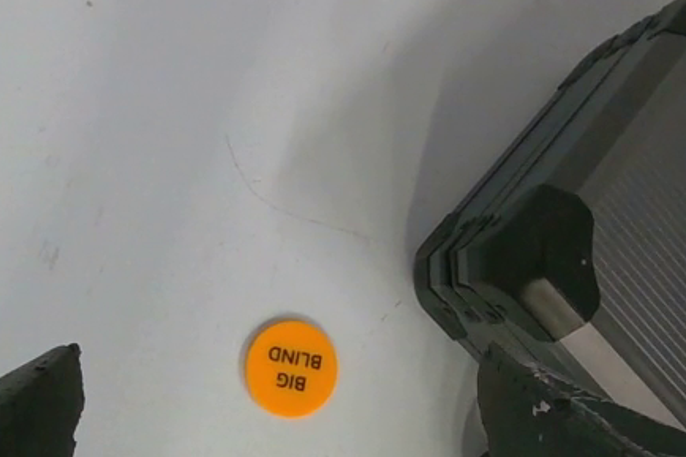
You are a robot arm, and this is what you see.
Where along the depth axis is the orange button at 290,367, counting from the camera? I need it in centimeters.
about 35 centimetres
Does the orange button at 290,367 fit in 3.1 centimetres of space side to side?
no
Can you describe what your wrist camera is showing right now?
I'm looking down at a pale, lightly scuffed surface with a round orange disc on it, printed with the words BIG BLIND, which appear upside down. On the right is part of a dark case-like object with a ridged grey panel and a black corner piece. Two dark, worn gripper fingers show at the lower left and lower right edges.
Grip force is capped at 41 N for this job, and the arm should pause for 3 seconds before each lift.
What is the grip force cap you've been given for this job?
41 N
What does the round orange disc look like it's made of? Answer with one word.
Plastic
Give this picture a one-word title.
Poker
